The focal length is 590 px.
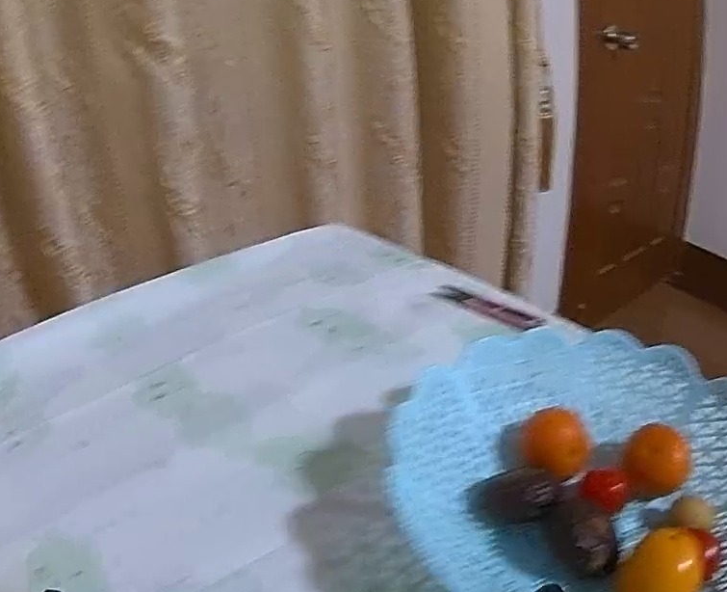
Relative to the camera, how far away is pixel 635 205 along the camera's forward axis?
72.66 inches

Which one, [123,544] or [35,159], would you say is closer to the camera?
[123,544]

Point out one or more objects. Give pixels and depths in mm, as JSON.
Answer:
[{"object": "table", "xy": [135, 469], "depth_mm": 316}]

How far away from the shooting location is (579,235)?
1.639m

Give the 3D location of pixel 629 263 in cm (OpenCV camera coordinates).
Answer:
(94.0, -15.2, 196.4)

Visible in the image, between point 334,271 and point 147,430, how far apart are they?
0.800 feet

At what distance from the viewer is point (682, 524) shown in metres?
0.247

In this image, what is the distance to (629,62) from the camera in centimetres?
155.0

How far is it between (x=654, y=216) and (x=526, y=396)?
1966mm

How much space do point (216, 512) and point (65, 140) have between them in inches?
22.24

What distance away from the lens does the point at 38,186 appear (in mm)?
555

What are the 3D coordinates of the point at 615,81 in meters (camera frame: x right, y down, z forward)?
(0.726, -0.649, 1.534)

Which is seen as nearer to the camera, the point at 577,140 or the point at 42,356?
the point at 42,356

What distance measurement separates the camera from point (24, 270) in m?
0.658

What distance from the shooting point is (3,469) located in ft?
1.035

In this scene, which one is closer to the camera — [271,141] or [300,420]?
[300,420]

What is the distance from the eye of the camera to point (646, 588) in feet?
0.662

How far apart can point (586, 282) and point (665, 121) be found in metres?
0.696
